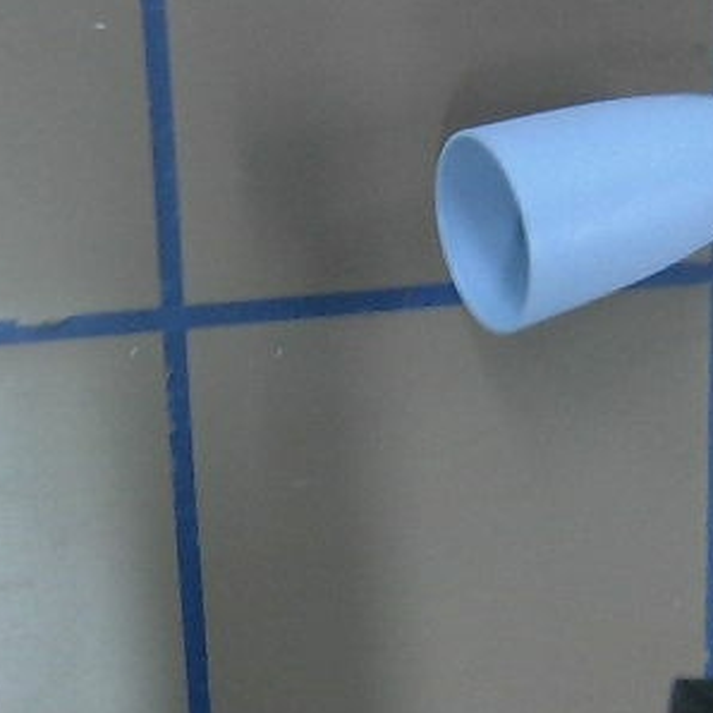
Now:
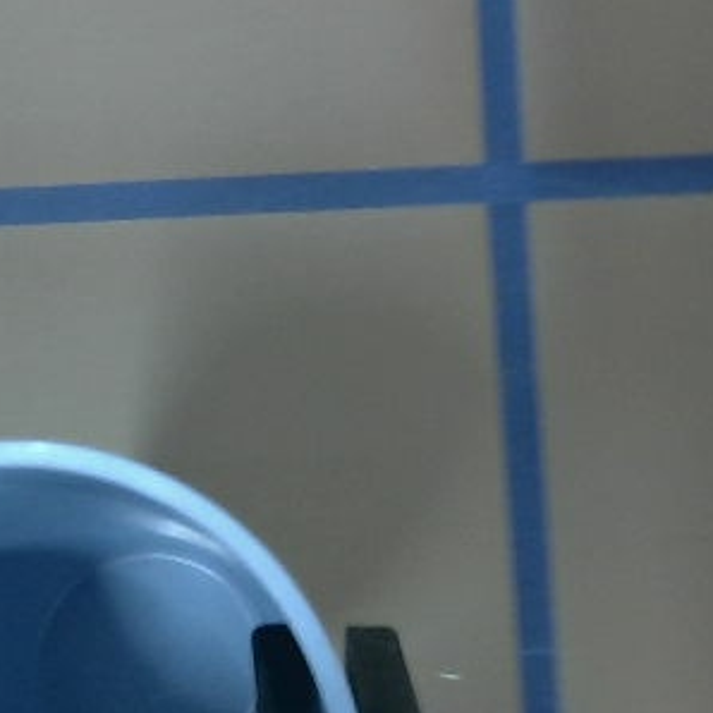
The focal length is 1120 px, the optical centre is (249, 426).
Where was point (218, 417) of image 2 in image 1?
out of view
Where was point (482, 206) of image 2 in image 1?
out of view
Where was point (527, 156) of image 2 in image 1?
out of view
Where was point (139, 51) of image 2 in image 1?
out of view
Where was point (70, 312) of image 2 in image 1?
out of view
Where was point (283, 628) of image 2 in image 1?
on the gripper
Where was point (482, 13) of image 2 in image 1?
out of view
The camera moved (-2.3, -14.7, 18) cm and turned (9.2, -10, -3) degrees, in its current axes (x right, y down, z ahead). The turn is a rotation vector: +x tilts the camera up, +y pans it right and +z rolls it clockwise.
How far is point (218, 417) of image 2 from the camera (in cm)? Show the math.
Same point in image 1: out of view, so can't triangulate
Estimated depth ≈ 28.3 cm
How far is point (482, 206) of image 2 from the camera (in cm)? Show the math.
Same point in image 1: out of view, so can't triangulate
Estimated depth ≈ 27.9 cm
